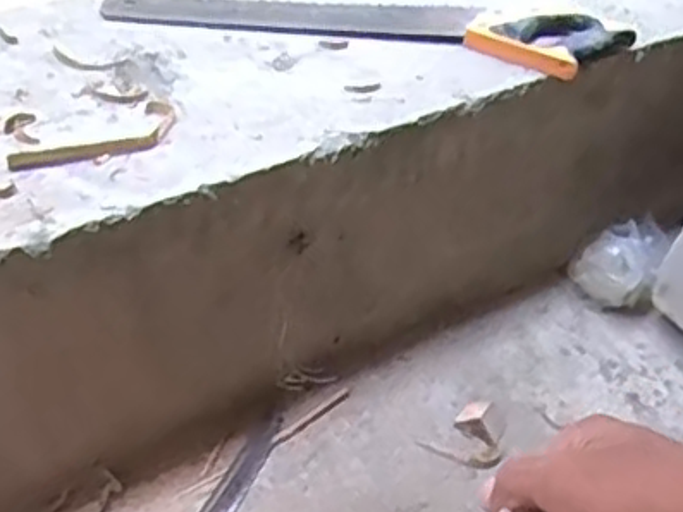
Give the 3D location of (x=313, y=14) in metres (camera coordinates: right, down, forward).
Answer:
(-0.028, -0.243, 0.970)

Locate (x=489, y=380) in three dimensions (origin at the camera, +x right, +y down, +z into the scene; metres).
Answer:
(0.154, 0.130, 0.995)

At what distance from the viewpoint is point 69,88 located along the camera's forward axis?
2.809 feet

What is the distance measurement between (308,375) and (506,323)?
0.858 ft

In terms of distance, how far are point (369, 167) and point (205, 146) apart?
14.8 centimetres

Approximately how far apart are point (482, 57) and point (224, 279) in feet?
1.101

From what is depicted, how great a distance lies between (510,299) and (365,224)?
0.874 ft

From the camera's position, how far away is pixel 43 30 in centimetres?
92.9

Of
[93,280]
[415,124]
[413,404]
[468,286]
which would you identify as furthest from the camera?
[468,286]

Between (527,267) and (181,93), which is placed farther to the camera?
(527,267)

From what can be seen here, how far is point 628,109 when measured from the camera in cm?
107.2

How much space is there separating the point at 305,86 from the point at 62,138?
222 millimetres

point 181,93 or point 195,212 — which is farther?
point 181,93

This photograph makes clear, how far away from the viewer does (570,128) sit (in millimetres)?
1052

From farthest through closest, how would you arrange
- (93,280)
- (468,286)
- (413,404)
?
(468,286)
(413,404)
(93,280)

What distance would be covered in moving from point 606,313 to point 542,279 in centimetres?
8.4

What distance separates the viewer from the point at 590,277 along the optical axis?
1.072 metres

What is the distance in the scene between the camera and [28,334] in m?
0.731

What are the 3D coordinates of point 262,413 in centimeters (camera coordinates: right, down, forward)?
(-7.6, 15.2, 93.1)

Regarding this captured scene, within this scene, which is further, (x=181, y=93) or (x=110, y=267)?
(x=181, y=93)

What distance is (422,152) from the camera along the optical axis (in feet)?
2.957

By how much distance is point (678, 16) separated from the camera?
3.403ft

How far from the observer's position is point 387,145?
862mm
